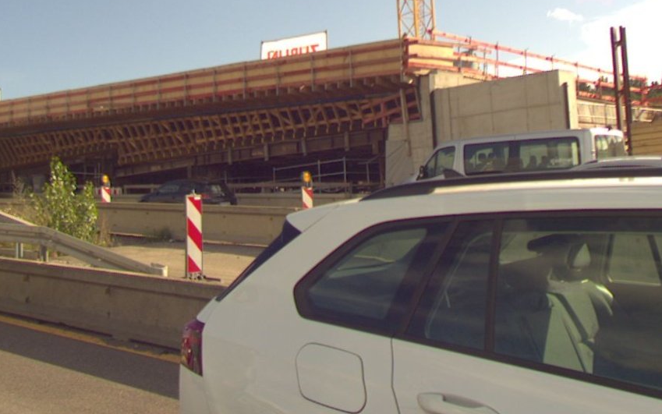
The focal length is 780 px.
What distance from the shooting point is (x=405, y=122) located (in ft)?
92.9

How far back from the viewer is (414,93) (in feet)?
92.6

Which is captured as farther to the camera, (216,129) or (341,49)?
(216,129)

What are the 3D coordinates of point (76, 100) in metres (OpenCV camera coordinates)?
(-13.00, -5.32, 39.04)

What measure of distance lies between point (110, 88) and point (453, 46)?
17503 millimetres

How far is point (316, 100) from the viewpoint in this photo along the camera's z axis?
104ft

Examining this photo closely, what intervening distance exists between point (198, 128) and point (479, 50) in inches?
601

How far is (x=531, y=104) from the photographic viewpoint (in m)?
25.8

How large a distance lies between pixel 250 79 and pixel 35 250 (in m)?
18.6

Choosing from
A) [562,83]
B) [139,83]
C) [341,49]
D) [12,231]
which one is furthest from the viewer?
[139,83]

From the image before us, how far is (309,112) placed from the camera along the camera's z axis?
3442 centimetres

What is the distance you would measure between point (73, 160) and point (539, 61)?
1029 inches

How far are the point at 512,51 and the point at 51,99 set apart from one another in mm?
23659

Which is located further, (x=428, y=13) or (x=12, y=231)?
(x=428, y=13)

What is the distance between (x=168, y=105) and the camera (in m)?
34.8

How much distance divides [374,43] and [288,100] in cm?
510

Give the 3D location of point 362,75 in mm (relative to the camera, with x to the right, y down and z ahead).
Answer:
(1128, -4729, 28463)

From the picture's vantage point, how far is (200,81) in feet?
110

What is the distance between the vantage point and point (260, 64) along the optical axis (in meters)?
31.4

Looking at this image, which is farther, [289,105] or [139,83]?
[139,83]

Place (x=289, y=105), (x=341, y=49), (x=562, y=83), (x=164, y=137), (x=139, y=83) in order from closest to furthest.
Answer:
(x=562, y=83), (x=341, y=49), (x=289, y=105), (x=139, y=83), (x=164, y=137)

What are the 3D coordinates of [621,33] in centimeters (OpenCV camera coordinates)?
(861, -504, 2331)

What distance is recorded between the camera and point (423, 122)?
27.9 m
